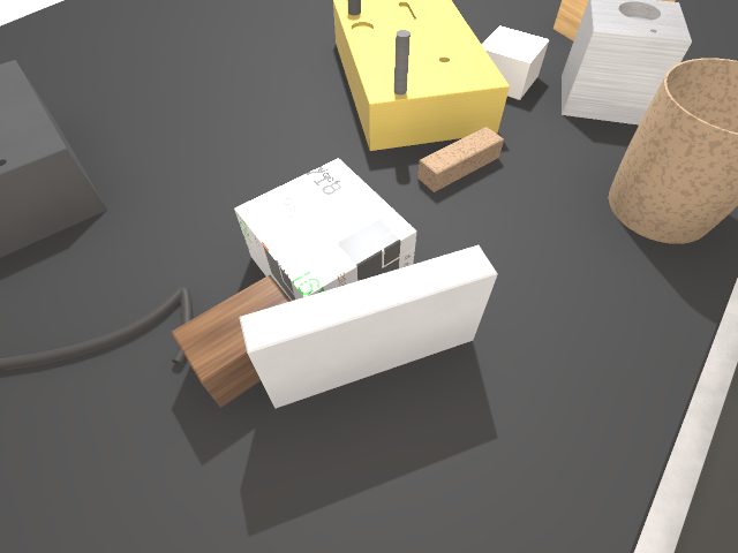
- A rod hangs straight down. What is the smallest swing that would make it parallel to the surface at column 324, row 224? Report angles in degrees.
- About 90°.
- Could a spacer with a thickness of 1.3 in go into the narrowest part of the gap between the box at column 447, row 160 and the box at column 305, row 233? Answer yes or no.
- Yes.
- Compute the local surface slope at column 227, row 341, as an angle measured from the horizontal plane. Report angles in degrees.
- About 0°.
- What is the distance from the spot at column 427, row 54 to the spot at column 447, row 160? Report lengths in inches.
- About 3.8 in.
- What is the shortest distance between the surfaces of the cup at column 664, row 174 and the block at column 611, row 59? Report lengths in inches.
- About 2.1 in.
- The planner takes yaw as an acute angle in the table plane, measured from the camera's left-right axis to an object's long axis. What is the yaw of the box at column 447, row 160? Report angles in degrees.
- About 35°.
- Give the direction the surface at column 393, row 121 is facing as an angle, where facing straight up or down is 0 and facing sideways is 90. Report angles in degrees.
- About 90°.
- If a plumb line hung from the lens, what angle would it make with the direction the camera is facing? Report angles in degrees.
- About 36°.
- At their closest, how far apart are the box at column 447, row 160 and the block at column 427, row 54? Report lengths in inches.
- About 0.5 in.
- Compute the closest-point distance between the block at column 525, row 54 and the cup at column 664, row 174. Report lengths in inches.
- About 4.1 in.
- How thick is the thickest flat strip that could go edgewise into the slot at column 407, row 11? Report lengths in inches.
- About 0.3 in.
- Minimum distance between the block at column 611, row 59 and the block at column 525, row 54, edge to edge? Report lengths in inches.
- About 0.8 in.
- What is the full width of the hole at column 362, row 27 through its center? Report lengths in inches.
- About 0.7 in.
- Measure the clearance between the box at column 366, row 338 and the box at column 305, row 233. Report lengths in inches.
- About 0.5 in.
